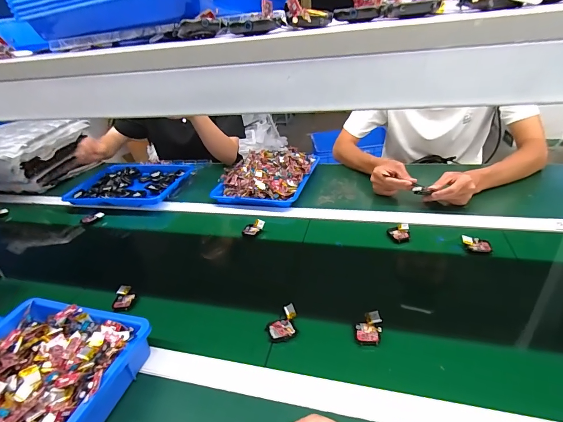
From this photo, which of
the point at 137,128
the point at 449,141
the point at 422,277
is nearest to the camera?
the point at 449,141

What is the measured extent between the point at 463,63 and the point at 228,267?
1.19 m

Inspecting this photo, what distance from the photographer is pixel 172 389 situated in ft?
1.48

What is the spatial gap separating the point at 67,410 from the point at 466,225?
74.9cm

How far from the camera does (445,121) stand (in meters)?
0.93

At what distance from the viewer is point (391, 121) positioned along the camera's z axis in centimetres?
100.3

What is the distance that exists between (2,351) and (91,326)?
10.6cm

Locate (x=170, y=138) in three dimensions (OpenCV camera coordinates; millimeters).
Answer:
(-387, -252, 1139)

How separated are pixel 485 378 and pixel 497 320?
81.0cm

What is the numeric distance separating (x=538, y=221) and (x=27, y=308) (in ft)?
3.11

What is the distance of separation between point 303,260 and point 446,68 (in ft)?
3.56

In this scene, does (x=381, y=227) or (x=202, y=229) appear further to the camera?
(x=202, y=229)

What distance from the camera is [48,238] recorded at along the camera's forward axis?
41.98 inches

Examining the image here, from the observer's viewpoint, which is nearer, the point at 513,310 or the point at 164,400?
the point at 164,400

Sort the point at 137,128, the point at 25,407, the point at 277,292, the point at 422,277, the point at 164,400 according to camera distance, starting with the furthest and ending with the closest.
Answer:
the point at 277,292 > the point at 137,128 > the point at 422,277 > the point at 164,400 > the point at 25,407

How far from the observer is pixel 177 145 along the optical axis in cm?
116.5

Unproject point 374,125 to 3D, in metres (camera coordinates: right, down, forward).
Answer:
(0.287, -0.264, 1.008)

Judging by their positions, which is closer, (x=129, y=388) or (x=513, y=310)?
(x=129, y=388)

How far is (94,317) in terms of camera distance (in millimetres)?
498

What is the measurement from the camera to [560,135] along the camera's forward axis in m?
2.15

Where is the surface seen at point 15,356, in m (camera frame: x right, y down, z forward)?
(-0.352, 0.193, 0.432)

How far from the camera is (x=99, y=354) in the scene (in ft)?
1.44

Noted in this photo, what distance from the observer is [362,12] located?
0.28m
